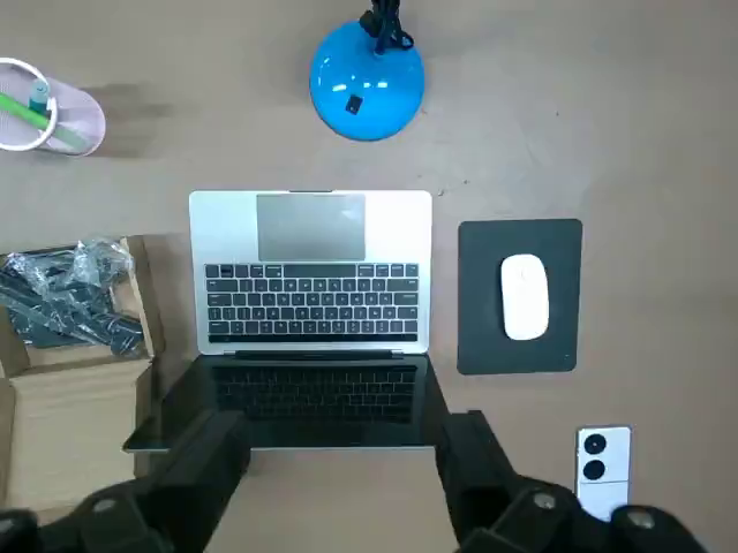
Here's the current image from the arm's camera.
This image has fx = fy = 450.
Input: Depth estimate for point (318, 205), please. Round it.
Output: 56 centimeters
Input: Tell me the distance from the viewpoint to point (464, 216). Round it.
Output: 58 centimeters
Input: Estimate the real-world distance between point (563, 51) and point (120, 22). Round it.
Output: 54 centimeters
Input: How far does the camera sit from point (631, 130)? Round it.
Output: 56 centimeters
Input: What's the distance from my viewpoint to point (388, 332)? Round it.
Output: 59 centimeters
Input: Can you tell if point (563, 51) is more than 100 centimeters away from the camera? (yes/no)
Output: No
